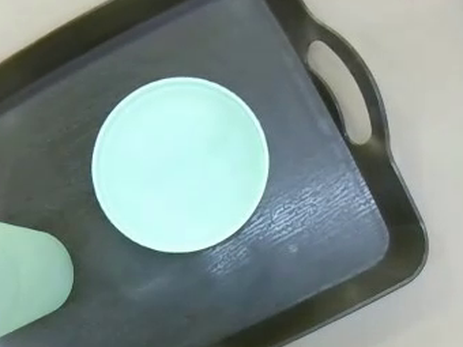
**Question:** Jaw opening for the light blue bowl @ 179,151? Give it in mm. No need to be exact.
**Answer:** 114

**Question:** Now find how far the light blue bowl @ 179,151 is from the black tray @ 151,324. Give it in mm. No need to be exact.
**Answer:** 132

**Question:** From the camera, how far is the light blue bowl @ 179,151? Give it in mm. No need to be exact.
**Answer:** 320

